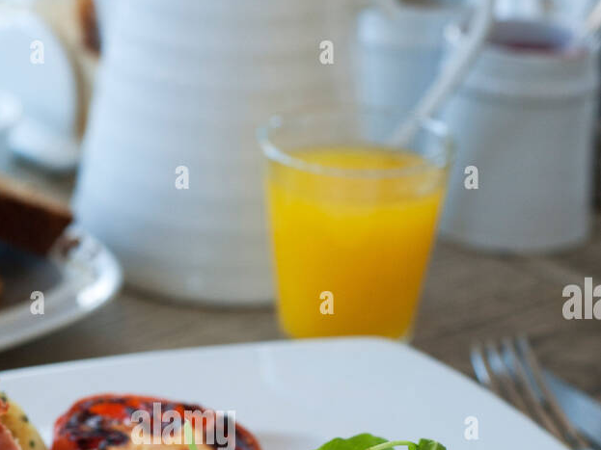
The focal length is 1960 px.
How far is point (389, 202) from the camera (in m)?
0.78
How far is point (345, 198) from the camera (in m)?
0.78
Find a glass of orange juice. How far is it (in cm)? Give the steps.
Location: (353, 219)
Edge pixels: (347, 333), (356, 106)
Size in the image = √((356 - 347)² + (333 - 106)²) = 227 px
True size ≈ 9.3 cm
Distance = focal length × true size / size in the image = 1960 × 9.3 / 227 = 80.3 cm
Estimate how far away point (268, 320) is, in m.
0.85
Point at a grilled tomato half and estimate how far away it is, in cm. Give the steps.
Location: (145, 446)
Edge pixels: (51, 449), (258, 443)
Size in the image = √((258 - 51)² + (449 - 443)²) = 207 px
True size ≈ 7.0 cm
Distance = focal length × true size / size in the image = 1960 × 7.0 / 207 = 66.3 cm
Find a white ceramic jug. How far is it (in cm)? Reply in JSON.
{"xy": [213, 58], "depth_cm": 80.3}
